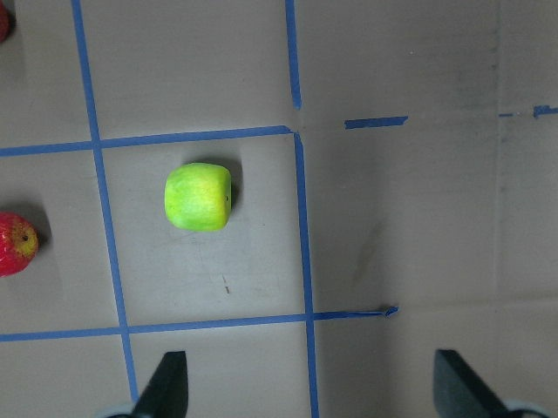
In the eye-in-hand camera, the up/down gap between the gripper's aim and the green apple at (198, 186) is 55mm up.
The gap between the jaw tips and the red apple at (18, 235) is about 426mm.
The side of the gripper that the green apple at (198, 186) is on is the left.
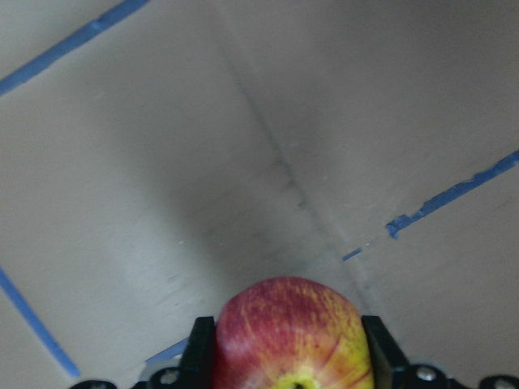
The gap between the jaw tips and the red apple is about 30mm.
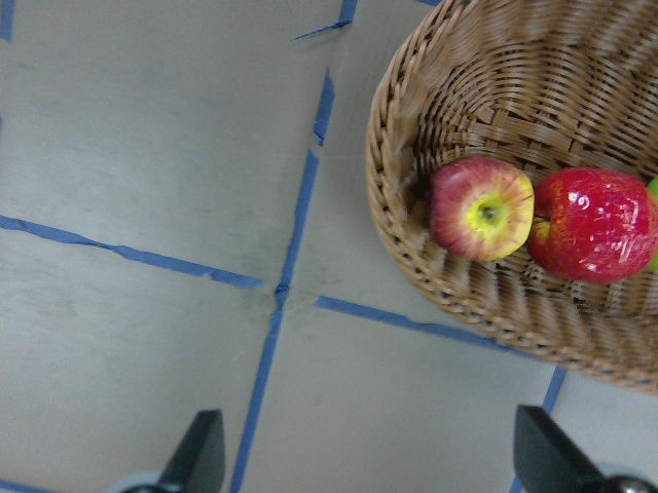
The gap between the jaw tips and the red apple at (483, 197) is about 174mm.
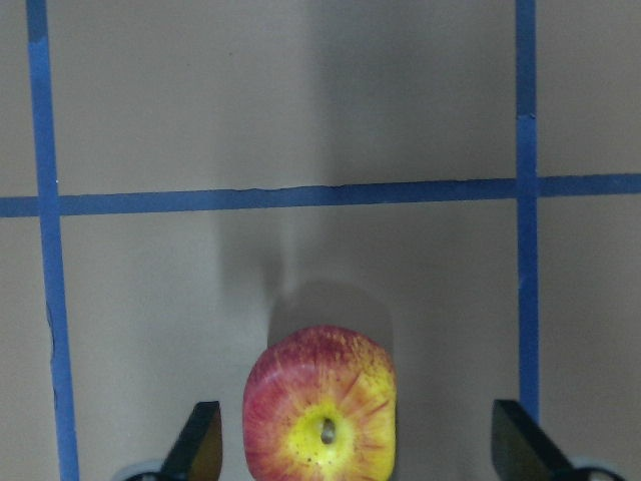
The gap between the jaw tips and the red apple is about 24mm.
